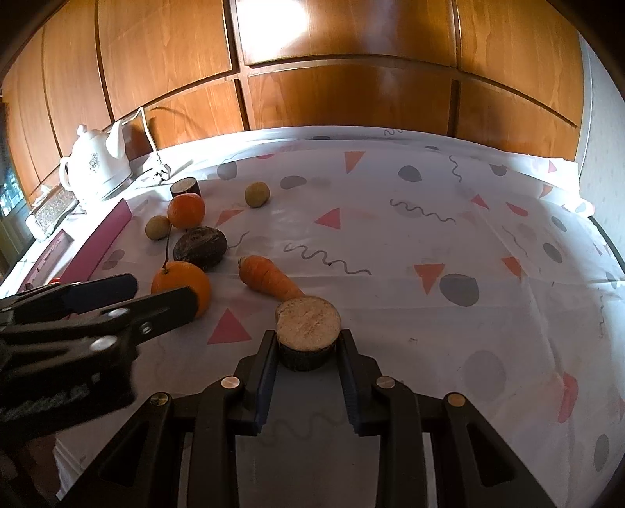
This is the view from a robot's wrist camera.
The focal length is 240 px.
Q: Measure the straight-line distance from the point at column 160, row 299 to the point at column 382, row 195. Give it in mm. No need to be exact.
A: My estimate is 216mm.
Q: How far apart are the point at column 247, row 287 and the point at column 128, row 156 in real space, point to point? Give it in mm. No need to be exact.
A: About 595mm apart.
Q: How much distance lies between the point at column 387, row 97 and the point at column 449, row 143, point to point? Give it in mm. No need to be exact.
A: I'd say 133mm.
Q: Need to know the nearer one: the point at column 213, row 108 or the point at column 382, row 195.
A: Looks like the point at column 382, row 195.
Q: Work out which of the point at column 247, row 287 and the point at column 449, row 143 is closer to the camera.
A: The point at column 247, row 287 is closer.
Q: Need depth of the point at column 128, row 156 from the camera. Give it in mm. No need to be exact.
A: Roughly 440mm from the viewpoint.
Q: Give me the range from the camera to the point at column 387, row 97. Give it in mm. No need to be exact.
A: 315mm.
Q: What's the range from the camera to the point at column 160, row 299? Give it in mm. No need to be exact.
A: Maybe 96mm.
